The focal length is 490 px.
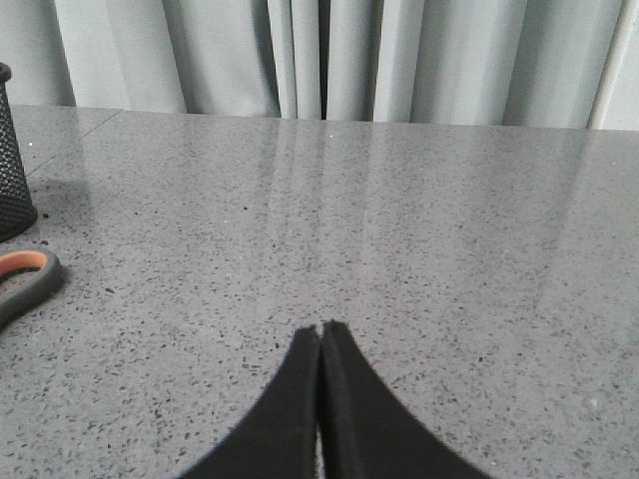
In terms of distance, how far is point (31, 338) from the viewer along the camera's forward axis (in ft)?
0.744

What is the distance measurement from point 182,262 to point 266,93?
0.384 meters

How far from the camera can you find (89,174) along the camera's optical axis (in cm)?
40.5

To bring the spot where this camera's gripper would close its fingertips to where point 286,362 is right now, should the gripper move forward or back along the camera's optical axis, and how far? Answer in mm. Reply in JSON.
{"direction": "back", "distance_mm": 24}

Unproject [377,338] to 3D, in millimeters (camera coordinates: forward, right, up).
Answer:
(236, 26, -53)

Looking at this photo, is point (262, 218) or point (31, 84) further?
point (31, 84)

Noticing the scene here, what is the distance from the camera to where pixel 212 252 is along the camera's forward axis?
0.987ft

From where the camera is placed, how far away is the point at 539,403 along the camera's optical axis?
0.671 feet

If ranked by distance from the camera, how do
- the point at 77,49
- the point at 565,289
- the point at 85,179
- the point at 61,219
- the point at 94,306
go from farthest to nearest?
the point at 77,49
the point at 85,179
the point at 61,219
the point at 565,289
the point at 94,306

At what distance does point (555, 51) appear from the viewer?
0.574 m

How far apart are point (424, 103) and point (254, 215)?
0.363m

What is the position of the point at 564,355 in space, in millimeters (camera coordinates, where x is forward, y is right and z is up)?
(232, 114, -60)

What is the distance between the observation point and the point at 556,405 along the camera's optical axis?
0.204 m

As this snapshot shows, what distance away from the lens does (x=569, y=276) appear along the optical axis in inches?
11.59

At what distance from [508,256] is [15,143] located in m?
0.313

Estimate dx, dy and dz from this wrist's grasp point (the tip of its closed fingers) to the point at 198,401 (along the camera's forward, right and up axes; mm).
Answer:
(81, -51, -38)

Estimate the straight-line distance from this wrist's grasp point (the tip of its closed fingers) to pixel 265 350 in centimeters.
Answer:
11.4

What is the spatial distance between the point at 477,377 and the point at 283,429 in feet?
0.544

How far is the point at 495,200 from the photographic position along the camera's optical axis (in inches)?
15.48

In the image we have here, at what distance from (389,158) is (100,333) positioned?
31.9cm

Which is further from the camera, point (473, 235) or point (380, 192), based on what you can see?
point (380, 192)

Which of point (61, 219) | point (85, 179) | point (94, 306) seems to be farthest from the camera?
point (85, 179)

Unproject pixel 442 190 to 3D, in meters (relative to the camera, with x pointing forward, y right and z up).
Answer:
(0.408, 0.100, 0.033)

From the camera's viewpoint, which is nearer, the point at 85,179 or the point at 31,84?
the point at 85,179

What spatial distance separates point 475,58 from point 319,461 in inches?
20.95

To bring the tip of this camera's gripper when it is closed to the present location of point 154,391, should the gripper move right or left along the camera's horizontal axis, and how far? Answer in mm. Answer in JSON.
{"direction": "left", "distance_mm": 70}

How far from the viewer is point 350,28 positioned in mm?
569
